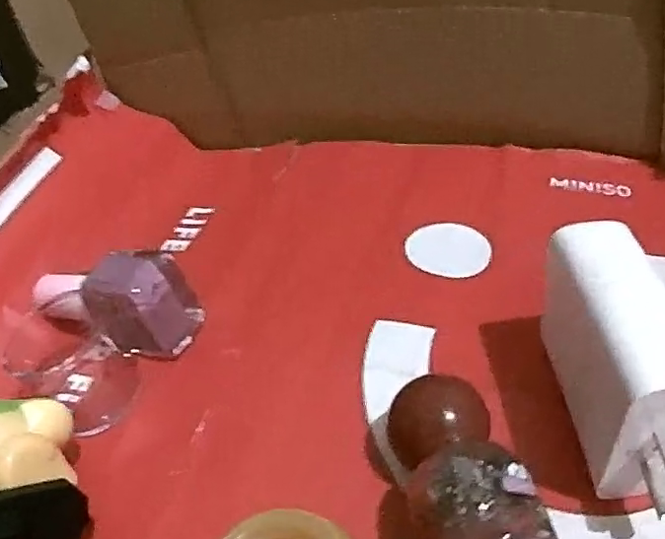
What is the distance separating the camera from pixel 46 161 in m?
0.282

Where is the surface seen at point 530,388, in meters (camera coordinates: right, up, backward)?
(0.059, -0.033, -0.170)

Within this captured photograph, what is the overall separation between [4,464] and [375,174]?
0.642ft

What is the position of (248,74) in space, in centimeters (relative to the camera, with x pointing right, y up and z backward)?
(-4.0, 10.0, -29.2)

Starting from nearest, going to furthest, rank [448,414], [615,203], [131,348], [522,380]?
[448,414], [522,380], [131,348], [615,203]

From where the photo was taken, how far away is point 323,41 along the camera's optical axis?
26.9cm

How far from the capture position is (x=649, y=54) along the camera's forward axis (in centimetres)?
21.6

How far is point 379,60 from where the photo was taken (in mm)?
267

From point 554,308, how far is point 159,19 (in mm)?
235

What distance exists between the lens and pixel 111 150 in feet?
0.994

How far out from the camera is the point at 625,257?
140 mm

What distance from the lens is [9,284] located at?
241 millimetres

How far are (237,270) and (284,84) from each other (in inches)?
4.24

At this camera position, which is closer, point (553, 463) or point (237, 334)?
point (553, 463)

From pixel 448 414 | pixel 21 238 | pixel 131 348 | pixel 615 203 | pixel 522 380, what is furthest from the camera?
pixel 21 238

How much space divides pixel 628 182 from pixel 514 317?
10.0 cm

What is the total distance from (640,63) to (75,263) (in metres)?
0.260

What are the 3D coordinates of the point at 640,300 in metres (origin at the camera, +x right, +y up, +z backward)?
(0.072, -0.004, -0.128)

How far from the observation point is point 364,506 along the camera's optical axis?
14.9cm

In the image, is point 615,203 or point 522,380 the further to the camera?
point 615,203

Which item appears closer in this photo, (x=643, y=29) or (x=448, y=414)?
(x=448, y=414)

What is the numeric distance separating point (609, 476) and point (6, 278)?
0.245m

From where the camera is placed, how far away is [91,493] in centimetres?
16.7
